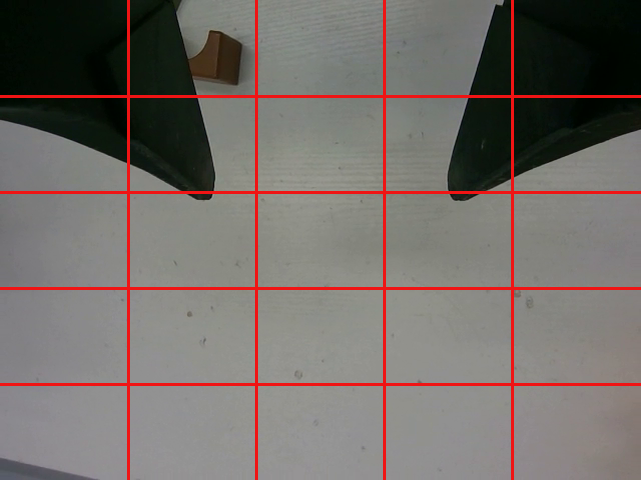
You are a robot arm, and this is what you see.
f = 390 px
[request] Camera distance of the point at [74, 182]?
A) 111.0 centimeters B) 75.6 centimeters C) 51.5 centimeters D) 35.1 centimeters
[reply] D
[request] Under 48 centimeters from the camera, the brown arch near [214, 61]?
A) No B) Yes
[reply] B
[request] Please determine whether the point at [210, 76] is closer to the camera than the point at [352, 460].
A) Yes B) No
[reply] A
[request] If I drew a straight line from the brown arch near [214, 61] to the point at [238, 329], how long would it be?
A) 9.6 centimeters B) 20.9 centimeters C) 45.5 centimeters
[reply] B
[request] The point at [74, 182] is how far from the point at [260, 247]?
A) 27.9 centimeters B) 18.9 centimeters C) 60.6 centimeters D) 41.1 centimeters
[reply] B
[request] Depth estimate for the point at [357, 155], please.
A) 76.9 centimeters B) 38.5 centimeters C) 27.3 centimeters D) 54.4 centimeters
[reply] C
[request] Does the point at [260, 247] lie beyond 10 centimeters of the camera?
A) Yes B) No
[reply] A
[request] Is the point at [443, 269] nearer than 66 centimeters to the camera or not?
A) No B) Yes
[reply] B
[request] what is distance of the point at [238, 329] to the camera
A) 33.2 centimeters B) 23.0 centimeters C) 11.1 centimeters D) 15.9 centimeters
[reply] A
